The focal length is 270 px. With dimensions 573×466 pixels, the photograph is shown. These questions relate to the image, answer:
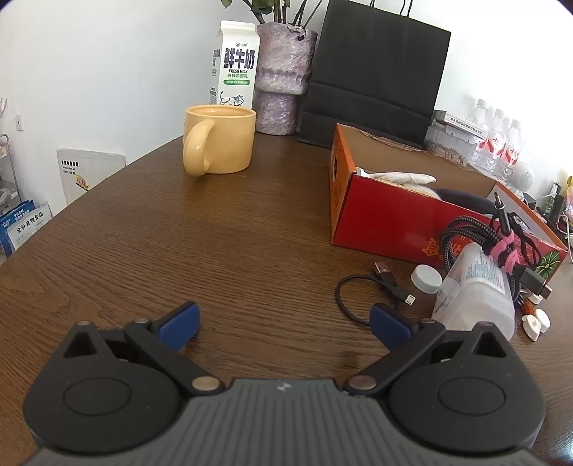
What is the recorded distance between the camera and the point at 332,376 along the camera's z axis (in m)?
0.139

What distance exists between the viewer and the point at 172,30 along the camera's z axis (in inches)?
19.77

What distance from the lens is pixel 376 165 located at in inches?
16.19

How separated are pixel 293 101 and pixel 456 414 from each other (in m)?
0.567

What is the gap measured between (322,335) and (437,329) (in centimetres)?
9.0

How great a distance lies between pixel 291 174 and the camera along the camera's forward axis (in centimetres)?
36.8

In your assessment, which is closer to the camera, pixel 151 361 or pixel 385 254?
pixel 151 361

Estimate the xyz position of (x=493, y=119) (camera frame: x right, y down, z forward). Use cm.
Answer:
(52.0, -29.9, 46.3)

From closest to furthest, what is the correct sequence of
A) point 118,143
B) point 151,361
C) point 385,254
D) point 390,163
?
1. point 151,361
2. point 385,254
3. point 390,163
4. point 118,143

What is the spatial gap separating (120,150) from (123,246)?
2.406 ft

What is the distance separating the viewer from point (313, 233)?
255 mm

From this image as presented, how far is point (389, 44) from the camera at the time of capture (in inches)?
15.32

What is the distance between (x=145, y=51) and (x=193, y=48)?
0.160m

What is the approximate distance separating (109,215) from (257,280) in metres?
0.167

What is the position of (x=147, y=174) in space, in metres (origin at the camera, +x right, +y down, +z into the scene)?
(-0.180, -0.086, 0.310)

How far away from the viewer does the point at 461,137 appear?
0.431 meters

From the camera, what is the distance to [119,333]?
82mm

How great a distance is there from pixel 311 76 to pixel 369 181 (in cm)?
40.2

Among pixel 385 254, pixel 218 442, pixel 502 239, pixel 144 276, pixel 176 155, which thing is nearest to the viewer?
pixel 218 442

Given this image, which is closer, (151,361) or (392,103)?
(151,361)

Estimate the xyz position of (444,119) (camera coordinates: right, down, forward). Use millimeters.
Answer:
(292, -220, 391)

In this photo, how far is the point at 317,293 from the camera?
19.3 centimetres

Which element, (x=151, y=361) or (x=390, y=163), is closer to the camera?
(x=151, y=361)
